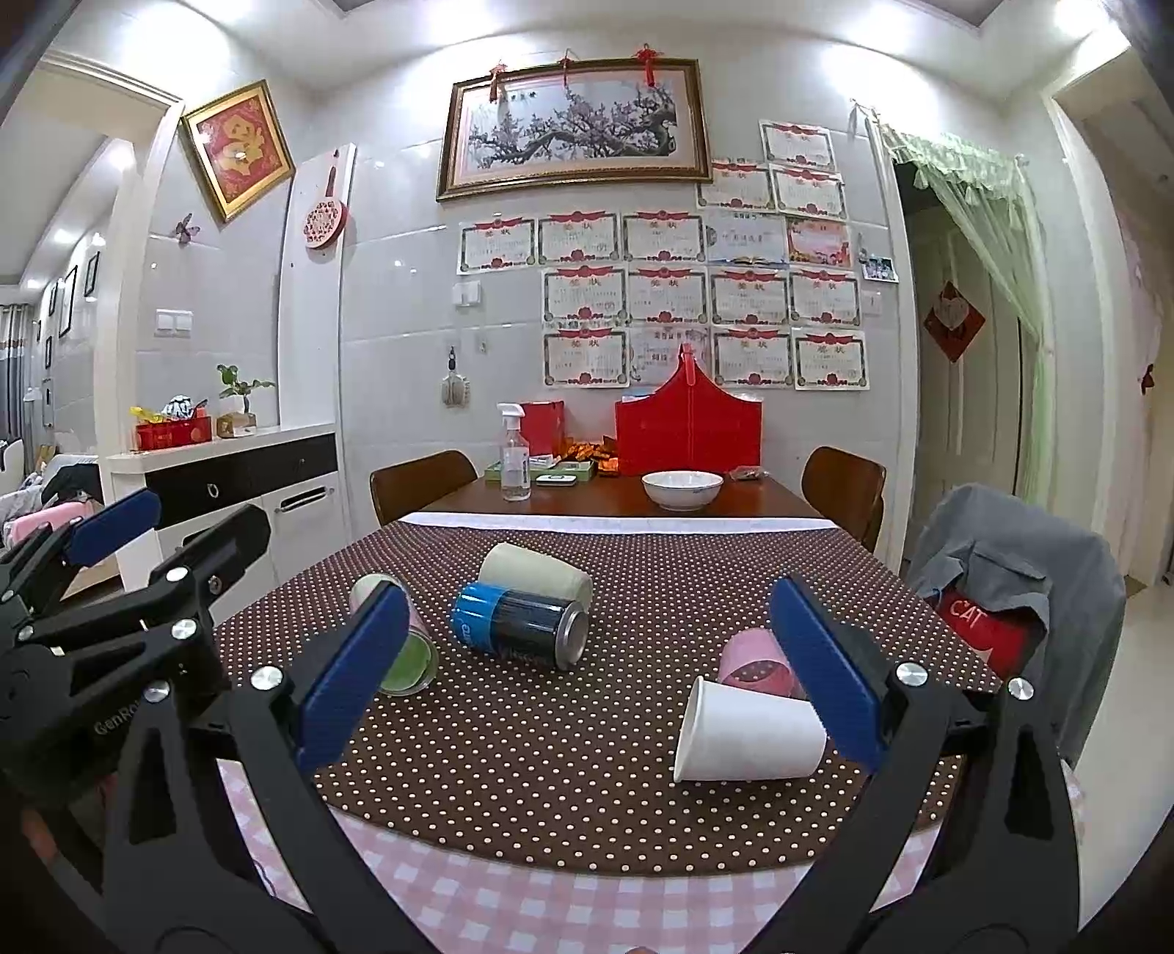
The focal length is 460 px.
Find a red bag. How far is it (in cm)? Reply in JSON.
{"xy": [687, 434], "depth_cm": 121.7}
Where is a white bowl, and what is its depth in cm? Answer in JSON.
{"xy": [683, 489], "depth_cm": 84.5}
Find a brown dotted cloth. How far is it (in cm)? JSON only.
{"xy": [588, 734], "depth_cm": 28.5}
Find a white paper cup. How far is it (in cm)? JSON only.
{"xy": [749, 734], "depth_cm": 21.1}
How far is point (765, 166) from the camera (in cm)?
123.6
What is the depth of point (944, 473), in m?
1.829
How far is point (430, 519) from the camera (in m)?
0.832
